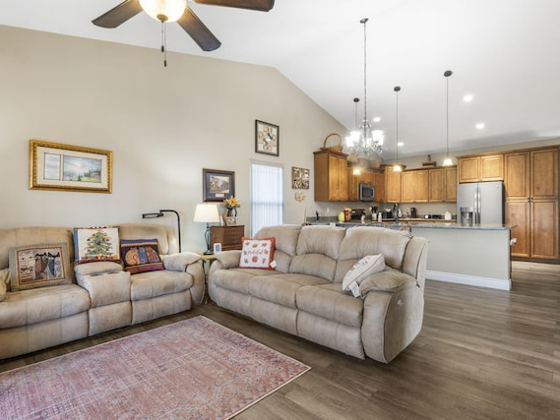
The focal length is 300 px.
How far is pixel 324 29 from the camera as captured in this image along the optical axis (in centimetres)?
449

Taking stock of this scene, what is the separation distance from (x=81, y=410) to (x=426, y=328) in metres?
2.92

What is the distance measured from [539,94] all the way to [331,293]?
5.67 m

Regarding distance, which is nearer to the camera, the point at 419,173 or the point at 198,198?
the point at 198,198

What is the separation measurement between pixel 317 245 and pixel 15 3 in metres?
3.86

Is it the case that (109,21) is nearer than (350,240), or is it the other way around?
(109,21)

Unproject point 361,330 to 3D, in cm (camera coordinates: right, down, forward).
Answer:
(63, 92, 231)

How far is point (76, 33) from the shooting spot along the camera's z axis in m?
3.64

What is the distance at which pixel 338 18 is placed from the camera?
4.24m

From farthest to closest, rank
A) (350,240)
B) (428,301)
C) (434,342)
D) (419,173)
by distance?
(419,173)
(428,301)
(350,240)
(434,342)

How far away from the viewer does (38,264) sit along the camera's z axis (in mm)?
3037

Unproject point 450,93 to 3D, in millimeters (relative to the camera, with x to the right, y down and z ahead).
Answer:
(3247, -2211, 5700)

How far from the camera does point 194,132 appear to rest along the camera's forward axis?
4.84 meters

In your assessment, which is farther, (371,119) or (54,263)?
(371,119)

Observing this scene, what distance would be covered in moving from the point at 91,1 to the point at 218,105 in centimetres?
229

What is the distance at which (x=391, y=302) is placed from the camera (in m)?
2.26

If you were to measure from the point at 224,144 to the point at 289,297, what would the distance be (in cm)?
329

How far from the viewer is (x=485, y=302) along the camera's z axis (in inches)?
150

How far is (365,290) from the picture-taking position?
7.76ft

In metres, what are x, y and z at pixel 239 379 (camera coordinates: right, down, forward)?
(-0.28, 1.20, 2.15)

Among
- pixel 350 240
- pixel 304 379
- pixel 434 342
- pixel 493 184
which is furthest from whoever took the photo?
pixel 493 184

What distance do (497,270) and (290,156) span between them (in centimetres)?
413

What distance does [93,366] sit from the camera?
7.81 feet
